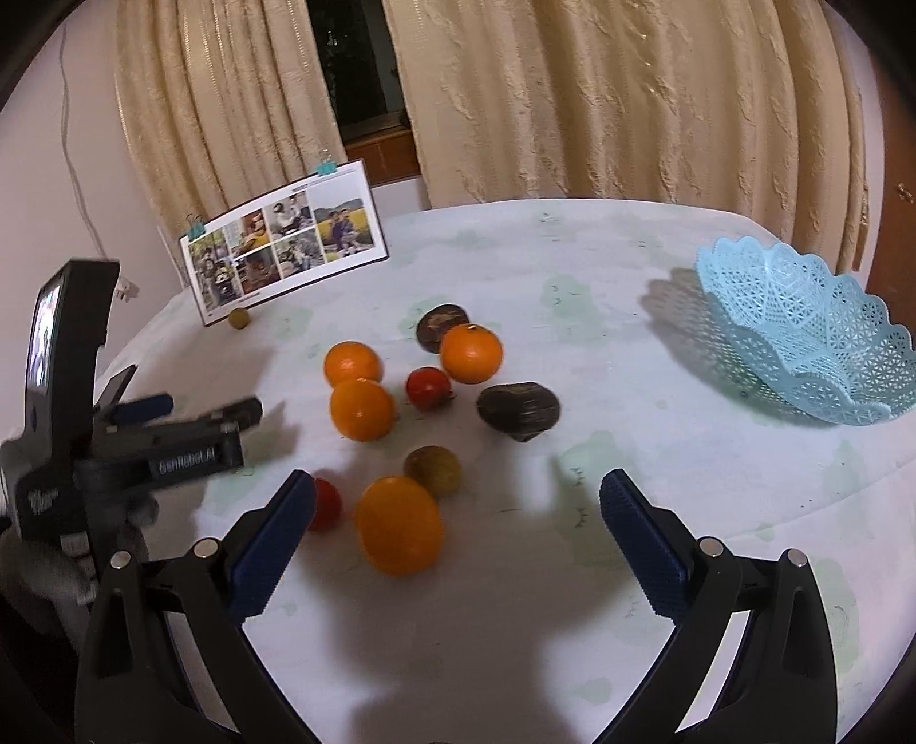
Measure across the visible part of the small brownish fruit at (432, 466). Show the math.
Actual span ~ 2.8 cm
Edge pixels: (412, 451), (459, 487)
Span in pixels = sqrt((459 - 412)**2 + (487 - 451)**2) = 59 px
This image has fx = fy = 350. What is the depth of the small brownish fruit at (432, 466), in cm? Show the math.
Distance from the camera = focal length * actual span / span in pixels = 350 * 2.8 / 59 = 16.6 cm
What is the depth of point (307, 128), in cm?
54.4
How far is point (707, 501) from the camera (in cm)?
12.8
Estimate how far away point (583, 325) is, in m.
0.250
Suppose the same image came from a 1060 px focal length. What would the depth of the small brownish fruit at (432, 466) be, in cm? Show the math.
Distance from the camera = focal length * actual span / span in pixels = 1060 * 2.8 / 59 = 50.3 cm
